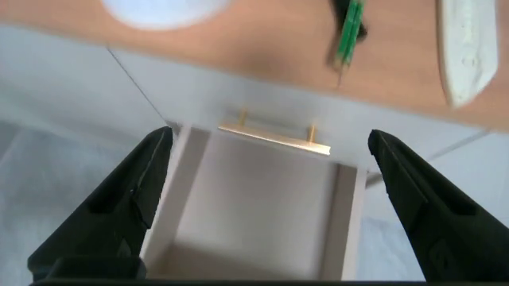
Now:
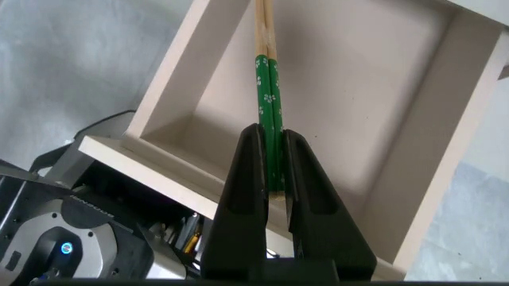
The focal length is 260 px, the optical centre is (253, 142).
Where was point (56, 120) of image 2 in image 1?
hidden
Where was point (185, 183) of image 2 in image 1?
out of view
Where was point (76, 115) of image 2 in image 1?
hidden
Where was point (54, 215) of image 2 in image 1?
out of view
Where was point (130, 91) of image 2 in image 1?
hidden
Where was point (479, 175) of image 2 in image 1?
hidden
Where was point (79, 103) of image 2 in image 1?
hidden
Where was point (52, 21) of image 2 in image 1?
[41, 165]
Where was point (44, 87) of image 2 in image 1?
[31, 225]
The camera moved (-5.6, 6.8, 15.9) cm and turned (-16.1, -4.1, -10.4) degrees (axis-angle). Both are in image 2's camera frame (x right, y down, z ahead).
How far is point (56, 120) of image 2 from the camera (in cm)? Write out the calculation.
In image 1: hidden, so can't triangulate
Depth ~ 88.7 cm
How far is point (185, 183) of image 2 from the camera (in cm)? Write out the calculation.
In image 1: out of view, so can't triangulate
Depth ~ 27.5 cm
